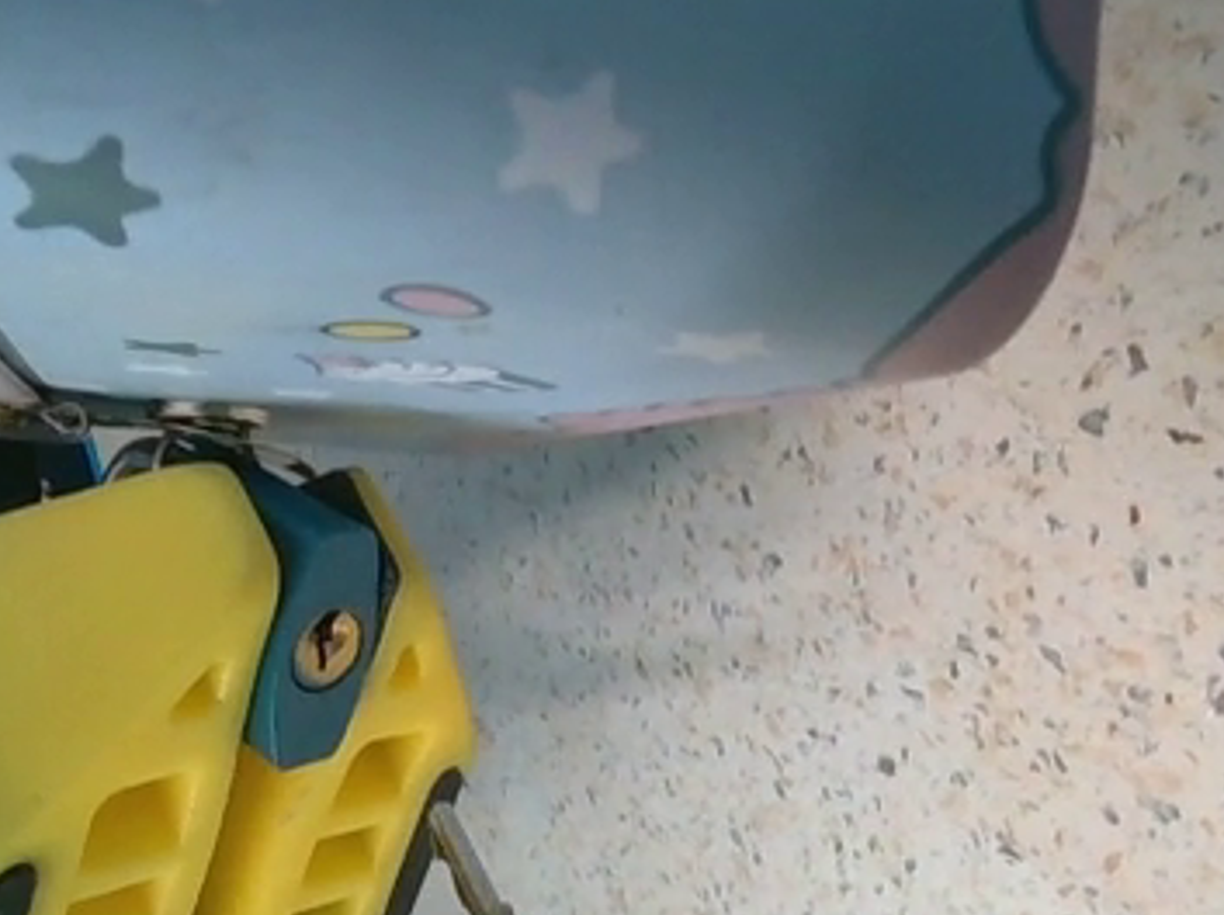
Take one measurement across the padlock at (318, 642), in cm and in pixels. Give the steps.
Physical size ≈ 2.7 cm
Endpoints: (312, 487), (323, 757)
Size in pixels = √((323 - 312)² + (757 - 487)²) = 270 px
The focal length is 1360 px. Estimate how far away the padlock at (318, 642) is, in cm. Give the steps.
Distance from the camera = focal length × physical size / size in pixels = 1360 × 2.7 / 270 = 13.6 cm
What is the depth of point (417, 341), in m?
0.08
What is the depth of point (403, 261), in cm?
6.9
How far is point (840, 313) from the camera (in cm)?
7.3
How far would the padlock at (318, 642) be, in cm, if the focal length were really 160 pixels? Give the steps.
Distance from the camera = focal length × physical size / size in pixels = 160 × 2.7 / 270 = 1.6 cm
